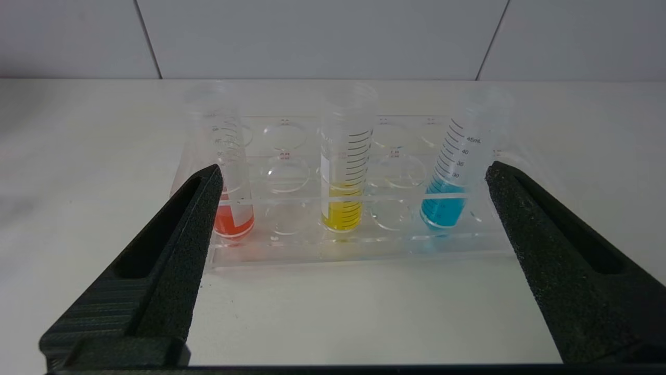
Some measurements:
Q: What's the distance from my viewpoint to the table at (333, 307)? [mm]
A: 234 mm
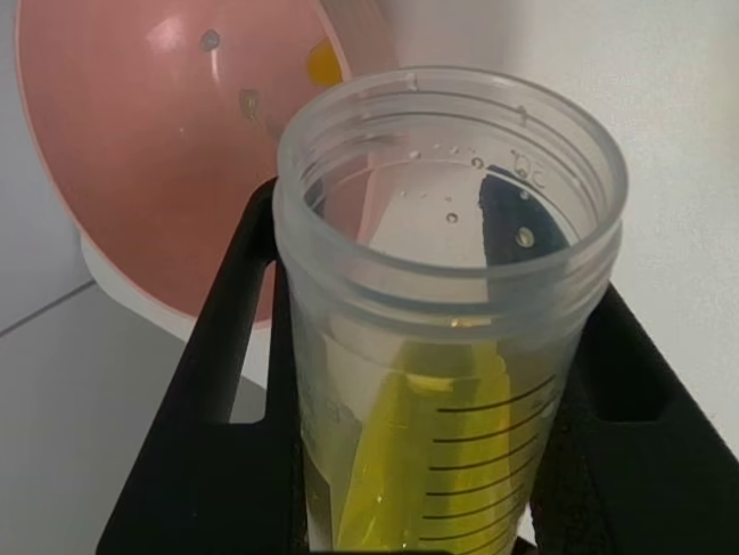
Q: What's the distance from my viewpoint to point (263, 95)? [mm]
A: 296 mm
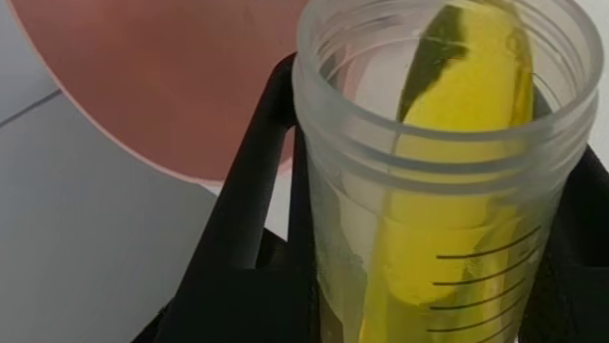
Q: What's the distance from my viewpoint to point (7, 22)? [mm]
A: 354 mm
